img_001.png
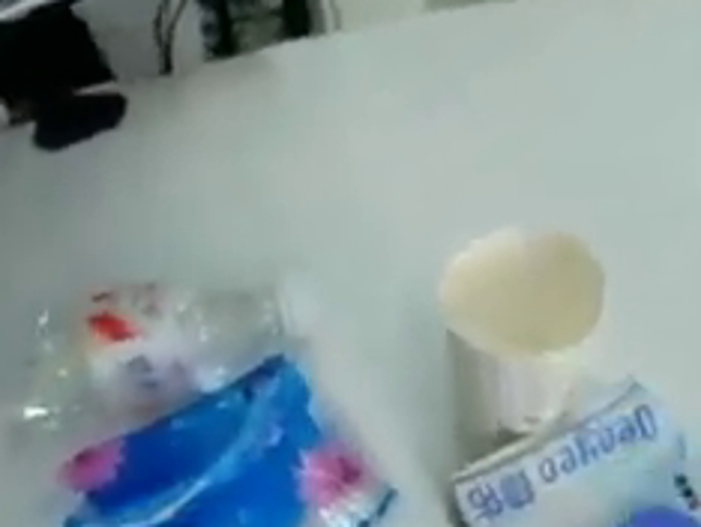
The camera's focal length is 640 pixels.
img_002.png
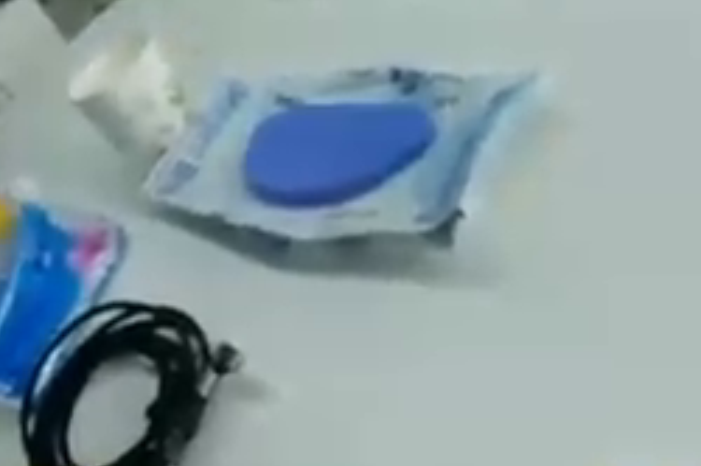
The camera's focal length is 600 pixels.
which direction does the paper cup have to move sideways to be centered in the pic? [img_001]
left

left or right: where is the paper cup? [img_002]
left

